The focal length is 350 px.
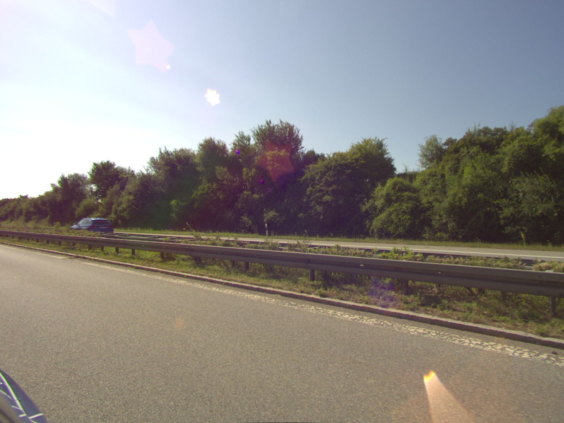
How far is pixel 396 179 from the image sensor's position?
2348 centimetres

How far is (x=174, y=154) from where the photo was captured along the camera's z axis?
139 feet

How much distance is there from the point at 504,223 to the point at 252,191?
21462 mm

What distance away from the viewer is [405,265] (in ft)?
18.2

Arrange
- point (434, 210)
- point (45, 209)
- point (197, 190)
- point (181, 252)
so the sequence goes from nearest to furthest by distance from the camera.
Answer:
1. point (181, 252)
2. point (434, 210)
3. point (197, 190)
4. point (45, 209)

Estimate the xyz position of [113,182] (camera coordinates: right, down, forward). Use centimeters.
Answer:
(-2879, -489, 6031)

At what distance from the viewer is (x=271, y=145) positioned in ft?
116

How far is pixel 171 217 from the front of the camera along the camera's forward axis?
39.2 metres

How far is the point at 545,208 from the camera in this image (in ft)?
53.0

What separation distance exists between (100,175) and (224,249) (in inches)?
2440

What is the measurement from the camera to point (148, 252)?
1249cm

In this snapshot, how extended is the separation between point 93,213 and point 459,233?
6434 centimetres

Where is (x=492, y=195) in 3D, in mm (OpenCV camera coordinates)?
(11179, -833, 18489)

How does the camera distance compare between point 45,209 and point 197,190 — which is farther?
point 45,209

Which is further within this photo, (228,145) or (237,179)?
(237,179)

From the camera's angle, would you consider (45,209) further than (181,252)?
Yes

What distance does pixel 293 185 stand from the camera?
32.6 m

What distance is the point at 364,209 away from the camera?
24096 mm

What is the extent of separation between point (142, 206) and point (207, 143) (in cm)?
1277

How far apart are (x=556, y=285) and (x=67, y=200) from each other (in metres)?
81.2

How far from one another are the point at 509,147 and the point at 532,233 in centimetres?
518

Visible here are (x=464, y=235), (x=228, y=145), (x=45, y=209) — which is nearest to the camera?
(x=464, y=235)

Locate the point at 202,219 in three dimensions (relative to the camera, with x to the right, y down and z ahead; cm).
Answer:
(-872, 81, 3880)
